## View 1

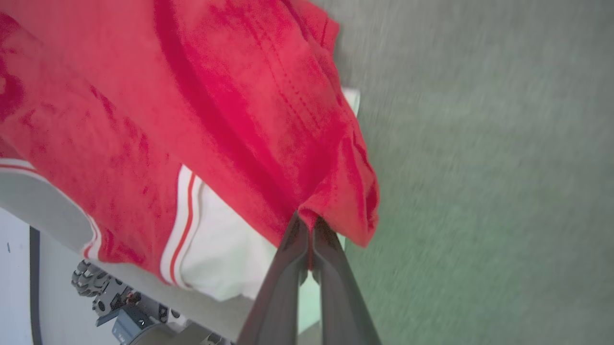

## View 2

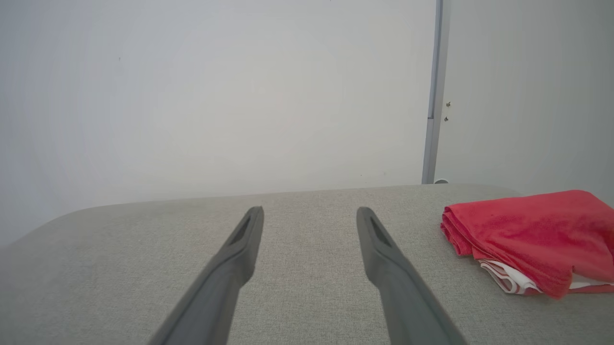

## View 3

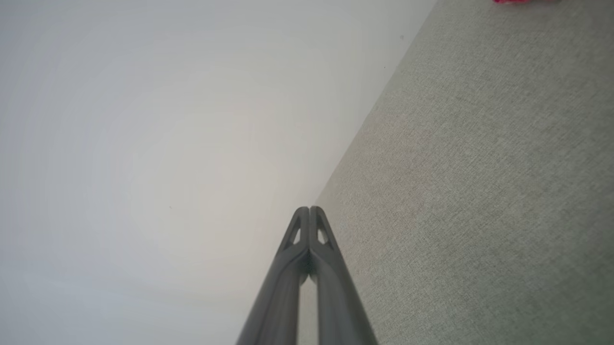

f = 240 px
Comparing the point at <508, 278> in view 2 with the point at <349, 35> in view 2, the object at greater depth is the point at <349, 35> in view 2.
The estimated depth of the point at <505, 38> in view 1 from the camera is 0.10 metres.
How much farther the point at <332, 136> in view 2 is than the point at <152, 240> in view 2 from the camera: 0.24 metres.
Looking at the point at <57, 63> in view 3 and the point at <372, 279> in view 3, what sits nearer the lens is the point at <372, 279> in view 3.
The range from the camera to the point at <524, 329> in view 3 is 0.11 metres.
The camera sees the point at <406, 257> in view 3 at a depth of 0.19 metres.
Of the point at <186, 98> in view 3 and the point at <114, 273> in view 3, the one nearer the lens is the point at <186, 98> in view 3.
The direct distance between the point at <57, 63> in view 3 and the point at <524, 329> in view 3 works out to 0.78 metres.
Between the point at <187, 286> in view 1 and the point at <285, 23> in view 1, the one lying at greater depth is the point at <187, 286> in view 1.
